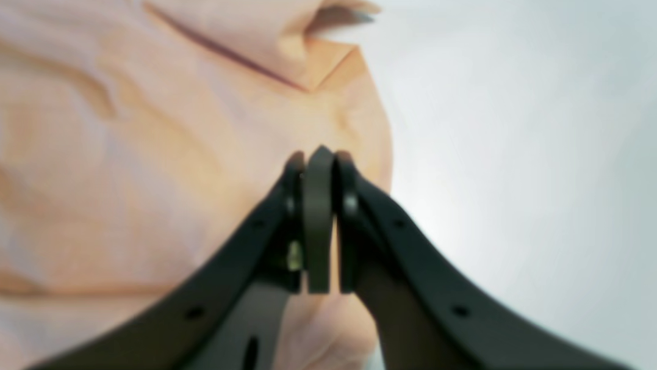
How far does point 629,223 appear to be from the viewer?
0.221 metres

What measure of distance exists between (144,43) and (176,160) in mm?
92

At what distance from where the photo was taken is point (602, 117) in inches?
9.13

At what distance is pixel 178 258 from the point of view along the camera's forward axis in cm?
21.4

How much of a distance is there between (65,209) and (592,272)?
349mm

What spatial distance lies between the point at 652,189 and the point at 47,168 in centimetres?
41.0

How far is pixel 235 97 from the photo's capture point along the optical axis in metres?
0.236

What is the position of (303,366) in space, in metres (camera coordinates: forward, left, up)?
(0.203, 0.015, -0.112)

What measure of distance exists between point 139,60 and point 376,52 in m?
0.169

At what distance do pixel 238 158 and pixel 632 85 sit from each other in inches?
11.11

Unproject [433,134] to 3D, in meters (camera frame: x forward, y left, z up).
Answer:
(0.231, -0.072, 0.035)

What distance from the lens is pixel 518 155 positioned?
22.8 centimetres

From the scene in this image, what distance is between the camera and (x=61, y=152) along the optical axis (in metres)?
0.227

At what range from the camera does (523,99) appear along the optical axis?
23.5 centimetres

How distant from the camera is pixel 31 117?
232mm

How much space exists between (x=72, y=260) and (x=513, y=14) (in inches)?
13.65

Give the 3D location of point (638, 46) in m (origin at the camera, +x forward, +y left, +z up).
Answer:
(0.240, -0.224, 0.100)

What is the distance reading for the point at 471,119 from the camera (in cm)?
23.3
